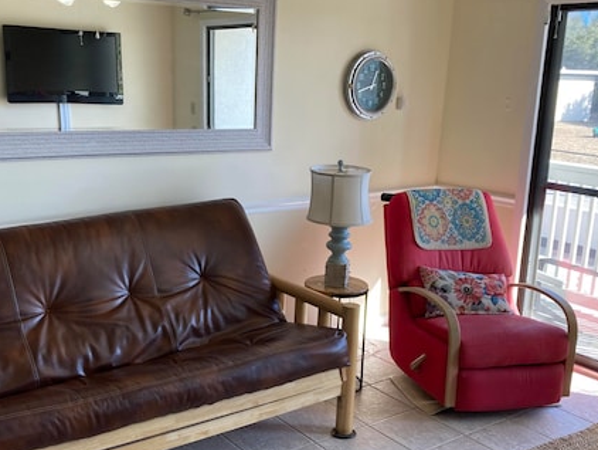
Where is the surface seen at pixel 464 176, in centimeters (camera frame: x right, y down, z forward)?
(101, -29, 455)

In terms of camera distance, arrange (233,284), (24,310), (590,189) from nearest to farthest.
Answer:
(24,310)
(233,284)
(590,189)

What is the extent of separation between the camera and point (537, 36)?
407cm

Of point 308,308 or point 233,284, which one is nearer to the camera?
point 233,284

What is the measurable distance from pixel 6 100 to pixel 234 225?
1.14 meters

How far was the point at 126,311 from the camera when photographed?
2.93 m

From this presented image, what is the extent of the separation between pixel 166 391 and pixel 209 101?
5.12ft

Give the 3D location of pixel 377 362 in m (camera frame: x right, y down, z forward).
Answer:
(0.43, 0.76, 4.00)

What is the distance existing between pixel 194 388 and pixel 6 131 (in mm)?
1347

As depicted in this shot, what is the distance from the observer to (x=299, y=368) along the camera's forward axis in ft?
9.42

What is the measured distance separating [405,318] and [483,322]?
37cm

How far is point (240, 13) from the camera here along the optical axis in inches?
141

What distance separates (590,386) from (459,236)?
1.02 metres

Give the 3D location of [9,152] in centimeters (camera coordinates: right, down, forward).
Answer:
(-122, -30, 298)

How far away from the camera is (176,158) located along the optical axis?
3.50m

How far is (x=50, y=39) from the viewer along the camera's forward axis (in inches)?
119

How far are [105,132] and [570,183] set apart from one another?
2515 mm

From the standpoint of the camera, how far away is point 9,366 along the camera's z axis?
2559mm

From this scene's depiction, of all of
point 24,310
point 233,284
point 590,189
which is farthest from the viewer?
point 590,189

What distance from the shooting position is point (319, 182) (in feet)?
11.5

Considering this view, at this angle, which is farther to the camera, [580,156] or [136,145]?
[580,156]

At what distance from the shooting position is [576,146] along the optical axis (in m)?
4.06

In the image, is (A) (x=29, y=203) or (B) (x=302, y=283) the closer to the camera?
(A) (x=29, y=203)
